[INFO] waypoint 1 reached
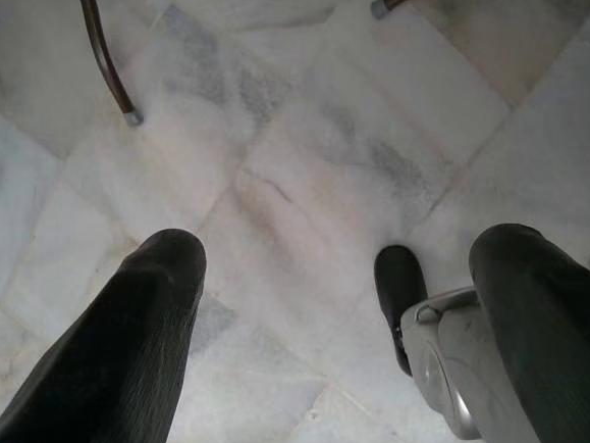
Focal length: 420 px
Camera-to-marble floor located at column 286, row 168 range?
From the look of it, the marble floor located at column 286, row 168 is 61 cm from the camera.
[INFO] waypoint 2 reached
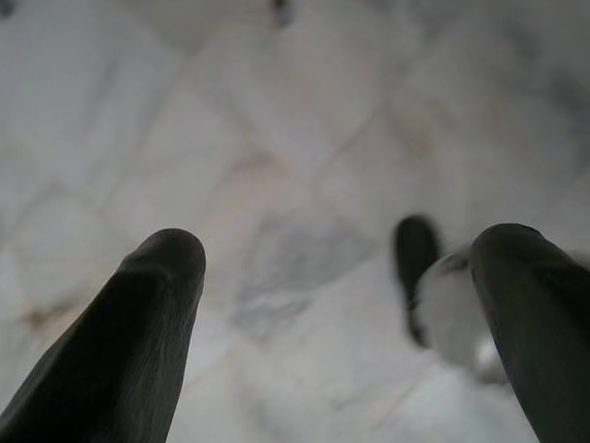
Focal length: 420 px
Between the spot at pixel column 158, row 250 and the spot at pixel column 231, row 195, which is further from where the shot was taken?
Between the spot at pixel column 158, row 250 and the spot at pixel column 231, row 195, the one that lies farther from the camera is the spot at pixel column 231, row 195.
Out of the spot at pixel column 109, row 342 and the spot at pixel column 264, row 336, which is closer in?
From the camera's viewpoint, the closer of the spot at pixel column 109, row 342 and the spot at pixel column 264, row 336 is the spot at pixel column 109, row 342.
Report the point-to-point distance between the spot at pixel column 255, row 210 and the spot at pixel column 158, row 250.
The distance of the spot at pixel column 255, row 210 from the spot at pixel column 158, row 250 is about 50 cm.
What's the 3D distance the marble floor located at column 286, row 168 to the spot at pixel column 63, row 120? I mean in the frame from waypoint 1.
Measured point to point, the marble floor located at column 286, row 168 and the spot at pixel column 63, row 120 are 37 cm apart.
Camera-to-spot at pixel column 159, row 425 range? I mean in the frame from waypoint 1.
The camera's distance to the spot at pixel column 159, row 425 comes out to 7 cm.
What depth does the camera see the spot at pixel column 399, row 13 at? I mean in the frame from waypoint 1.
Along the camera's viewing axis, the spot at pixel column 399, row 13 is 58 cm out.
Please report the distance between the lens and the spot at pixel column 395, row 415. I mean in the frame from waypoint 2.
Along the camera's viewing axis, the spot at pixel column 395, row 415 is 58 cm out.
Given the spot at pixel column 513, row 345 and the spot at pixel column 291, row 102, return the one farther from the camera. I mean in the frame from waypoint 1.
Of the spot at pixel column 513, row 345 and the spot at pixel column 291, row 102, the more distant from the viewpoint is the spot at pixel column 291, row 102.
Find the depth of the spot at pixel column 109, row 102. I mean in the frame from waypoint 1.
Measured from the camera, the spot at pixel column 109, row 102 is 66 cm away.
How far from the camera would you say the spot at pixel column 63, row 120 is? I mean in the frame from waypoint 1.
The camera sees the spot at pixel column 63, row 120 at a depth of 67 cm.
